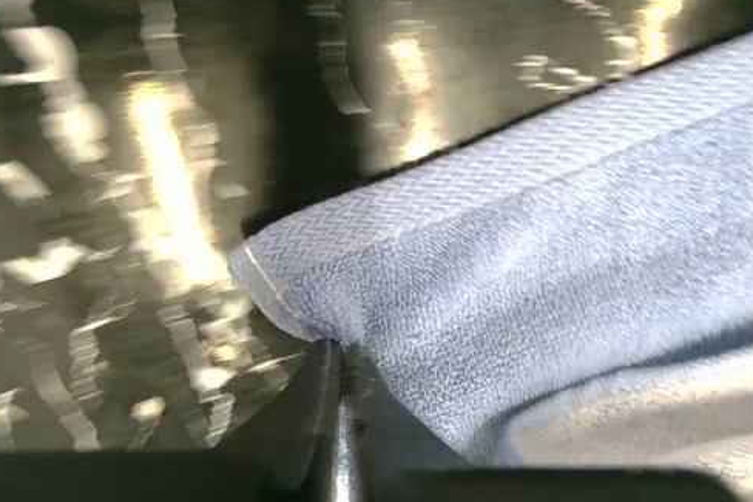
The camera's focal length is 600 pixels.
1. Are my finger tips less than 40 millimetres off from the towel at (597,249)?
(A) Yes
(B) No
B
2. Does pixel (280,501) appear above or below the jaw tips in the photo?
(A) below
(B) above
A
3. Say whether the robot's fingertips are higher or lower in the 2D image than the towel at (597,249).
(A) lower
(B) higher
A
